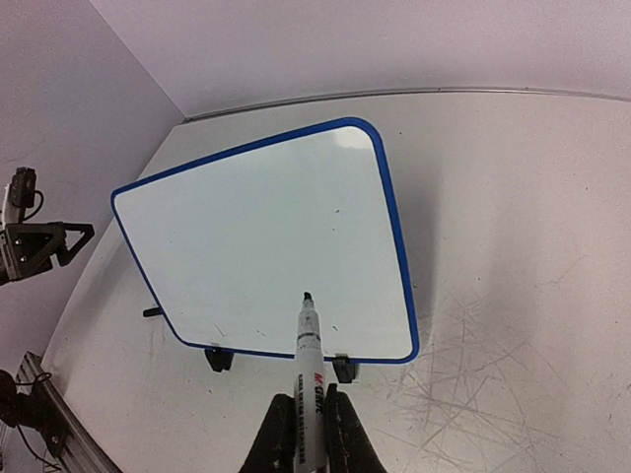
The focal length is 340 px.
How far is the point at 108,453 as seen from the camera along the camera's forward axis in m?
0.37

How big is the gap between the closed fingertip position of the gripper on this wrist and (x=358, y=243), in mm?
162

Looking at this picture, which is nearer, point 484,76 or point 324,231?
point 324,231

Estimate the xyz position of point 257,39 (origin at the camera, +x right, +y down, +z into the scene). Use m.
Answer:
(-0.098, -0.377, 0.572)

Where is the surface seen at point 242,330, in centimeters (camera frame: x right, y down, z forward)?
(-7.0, 9.8, 34.0)

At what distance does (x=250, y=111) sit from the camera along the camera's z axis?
692 millimetres

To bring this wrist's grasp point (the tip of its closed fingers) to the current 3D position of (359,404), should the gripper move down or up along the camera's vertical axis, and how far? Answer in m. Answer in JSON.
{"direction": "down", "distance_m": 0.112}

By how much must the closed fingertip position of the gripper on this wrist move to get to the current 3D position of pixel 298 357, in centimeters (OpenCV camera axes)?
(-0.6, -1.2, 1.3)

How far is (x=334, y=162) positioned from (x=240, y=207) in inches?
3.58

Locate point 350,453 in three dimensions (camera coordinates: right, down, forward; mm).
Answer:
(9, 46, 61)

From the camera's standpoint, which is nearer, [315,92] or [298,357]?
[298,357]

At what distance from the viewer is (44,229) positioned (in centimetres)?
31.1

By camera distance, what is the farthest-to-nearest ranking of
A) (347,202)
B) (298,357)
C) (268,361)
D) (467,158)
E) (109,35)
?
(109,35)
(467,158)
(268,361)
(347,202)
(298,357)

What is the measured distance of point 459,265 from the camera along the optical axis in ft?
1.09

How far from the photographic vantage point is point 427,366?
0.964ft

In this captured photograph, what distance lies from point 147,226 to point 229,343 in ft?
0.51

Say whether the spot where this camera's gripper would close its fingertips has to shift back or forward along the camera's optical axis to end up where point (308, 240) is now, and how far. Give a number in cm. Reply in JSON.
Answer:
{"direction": "forward", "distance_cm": 16.7}

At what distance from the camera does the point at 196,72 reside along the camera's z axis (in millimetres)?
705

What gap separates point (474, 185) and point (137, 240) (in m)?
0.40

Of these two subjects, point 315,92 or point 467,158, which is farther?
point 315,92

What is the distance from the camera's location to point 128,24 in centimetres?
61.2

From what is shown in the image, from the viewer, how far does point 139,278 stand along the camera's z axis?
1.806 ft

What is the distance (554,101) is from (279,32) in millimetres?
476

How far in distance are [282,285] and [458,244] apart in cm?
19.7

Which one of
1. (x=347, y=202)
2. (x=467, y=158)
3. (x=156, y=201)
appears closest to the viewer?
(x=347, y=202)

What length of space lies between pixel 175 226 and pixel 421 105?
0.40m

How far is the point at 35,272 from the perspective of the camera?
326mm
